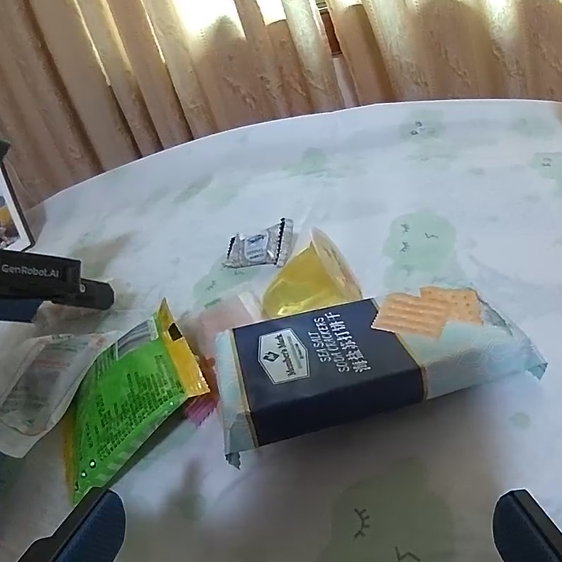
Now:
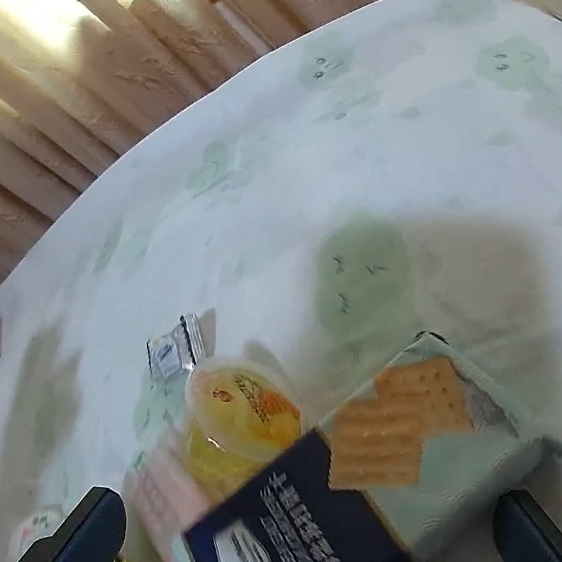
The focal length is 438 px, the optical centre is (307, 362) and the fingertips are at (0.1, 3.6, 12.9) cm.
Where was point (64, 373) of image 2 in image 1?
[123, 256]
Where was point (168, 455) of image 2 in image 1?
[236, 297]
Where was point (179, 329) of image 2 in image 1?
[276, 227]
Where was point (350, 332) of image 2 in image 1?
[406, 260]
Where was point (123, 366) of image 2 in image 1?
[193, 258]
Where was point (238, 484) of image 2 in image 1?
[296, 312]
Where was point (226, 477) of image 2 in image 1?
[289, 308]
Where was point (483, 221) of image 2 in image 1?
[510, 231]
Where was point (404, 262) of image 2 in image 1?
[452, 237]
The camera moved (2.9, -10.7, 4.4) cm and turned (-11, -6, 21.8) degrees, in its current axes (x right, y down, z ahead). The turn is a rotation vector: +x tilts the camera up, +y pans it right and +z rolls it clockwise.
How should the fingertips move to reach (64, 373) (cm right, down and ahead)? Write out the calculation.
In image 1: (123, 256)
Lens distortion: large, but it mostly cancels out here
Corrected for the turn = (123, 256) rotated by (11, 6, -21.8) degrees = (125, 241)
Shift in y = 241 - 373 = -132 px
Pixels from centre = 241 - 362 = -121 px
Depth = (focal length × move down - pixels from centre × move ahead) / shift = (438 × (-10.7) - (-121) × 4.4) / (-132) = (-4686.6 - (-532.4)) / (-132) = -4154.2 / (-132) = 31.5 cm
Right of the camera ≈ -19.6 cm
Down from the camera ≈ 0.9 cm
From the fingertips = (right, down, depth) - fingertips = (-19.6, 0.9, 31.5) - (0.1, 3.6, 12.9) = (-19.7, -2.7, 18.6) cm
Between the fingers? no
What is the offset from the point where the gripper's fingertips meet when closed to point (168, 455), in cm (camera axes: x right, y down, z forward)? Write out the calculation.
In image 1: (236, 297)
Lens distortion: small
Corrected for the turn = (236, 297) rotated by (11, 6, -21.8) degrees = (244, 235)
Shift in y = 235 - 455 = -220 px
Pixels from centre = 235 - 362 = -127 px
Depth = (focal length × move down - pixels from centre × move ahead) / shift = (438 × (-10.7) - (-127) × 4.4) / (-220) = (-4686.6 - (-558.8)) / (-220) = -4127.8 / (-220) = 18.8 cm
Right of the camera ≈ -6.3 cm
Down from the camera ≈ 4.2 cm
From the fingertips = (right, down, depth) - fingertips = (-6.3, 4.2, 18.8) - (0.1, 3.6, 12.9) = (-6.4, 0.6, 5.9) cm
Between the fingers? no
